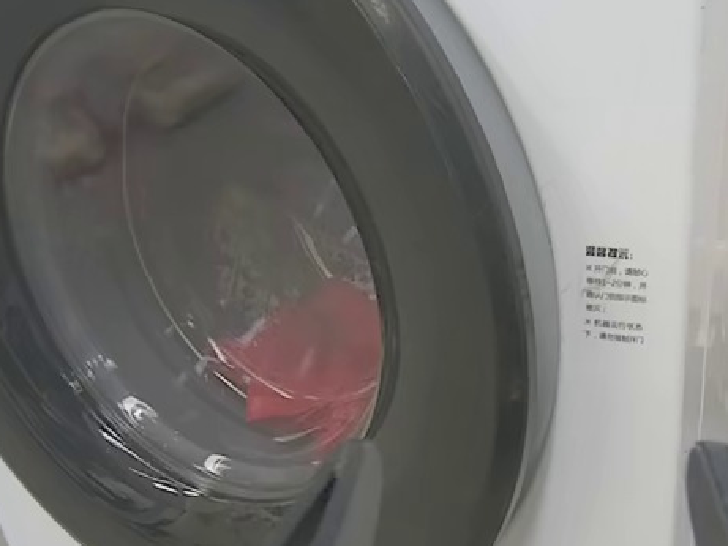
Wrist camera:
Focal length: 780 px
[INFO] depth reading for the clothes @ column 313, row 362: 53.7 centimeters
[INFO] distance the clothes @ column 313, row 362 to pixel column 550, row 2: 31.2 centimeters
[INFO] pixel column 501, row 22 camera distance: 30.7 centimeters
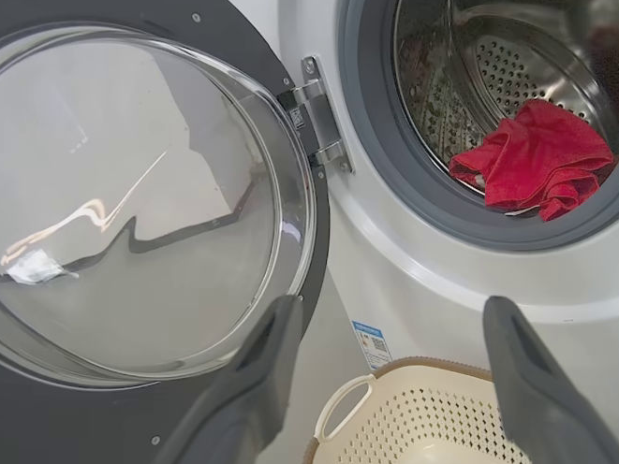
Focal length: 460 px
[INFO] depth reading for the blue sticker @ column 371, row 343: 66.3 centimeters
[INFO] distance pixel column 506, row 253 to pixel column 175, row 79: 34.6 centimeters
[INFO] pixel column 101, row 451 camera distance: 36.9 centimeters
